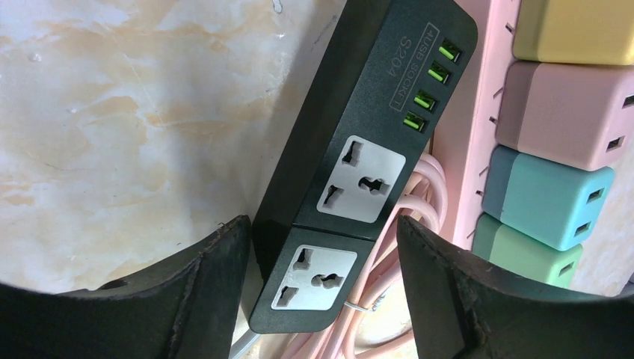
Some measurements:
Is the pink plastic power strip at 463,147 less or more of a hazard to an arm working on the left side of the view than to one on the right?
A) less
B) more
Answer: A) less
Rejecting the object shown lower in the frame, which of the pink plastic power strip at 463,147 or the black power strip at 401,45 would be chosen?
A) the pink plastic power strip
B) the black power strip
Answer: B) the black power strip
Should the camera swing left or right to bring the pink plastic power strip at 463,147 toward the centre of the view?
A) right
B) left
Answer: A) right
